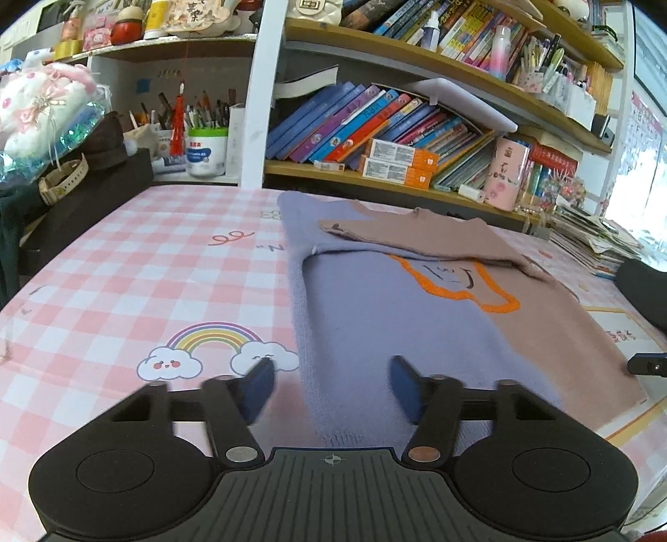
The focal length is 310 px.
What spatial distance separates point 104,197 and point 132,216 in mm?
67

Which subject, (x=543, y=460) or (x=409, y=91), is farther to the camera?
(x=409, y=91)

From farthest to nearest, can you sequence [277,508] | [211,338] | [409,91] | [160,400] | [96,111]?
1. [409,91]
2. [96,111]
3. [211,338]
4. [160,400]
5. [277,508]

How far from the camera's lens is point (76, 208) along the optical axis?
0.301 metres

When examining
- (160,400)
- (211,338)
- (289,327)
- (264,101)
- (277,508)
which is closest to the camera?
(277,508)

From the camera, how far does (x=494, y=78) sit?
47.9 cm

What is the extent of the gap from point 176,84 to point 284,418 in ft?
2.839

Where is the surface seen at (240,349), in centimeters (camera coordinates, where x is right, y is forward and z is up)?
(-6.2, 19.8, -4.1)

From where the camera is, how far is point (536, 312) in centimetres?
29.4

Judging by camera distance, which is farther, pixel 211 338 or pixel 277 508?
pixel 211 338

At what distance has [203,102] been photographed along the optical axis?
60.6 cm

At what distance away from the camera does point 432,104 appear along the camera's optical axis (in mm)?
532

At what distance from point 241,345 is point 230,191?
1.243 feet

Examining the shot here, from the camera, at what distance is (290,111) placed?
0.567m

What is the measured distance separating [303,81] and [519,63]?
54.5 centimetres

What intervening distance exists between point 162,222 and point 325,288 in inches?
9.80

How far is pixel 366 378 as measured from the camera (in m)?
0.175

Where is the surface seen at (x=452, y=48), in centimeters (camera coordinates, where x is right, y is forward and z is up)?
(25.7, 49.6, 52.3)

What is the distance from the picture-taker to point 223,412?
74 mm

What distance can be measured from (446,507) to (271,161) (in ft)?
2.053

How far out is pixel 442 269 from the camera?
0.341 metres

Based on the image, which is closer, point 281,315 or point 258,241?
point 281,315

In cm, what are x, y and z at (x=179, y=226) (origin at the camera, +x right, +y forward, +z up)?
(-19.3, 35.1, 7.7)
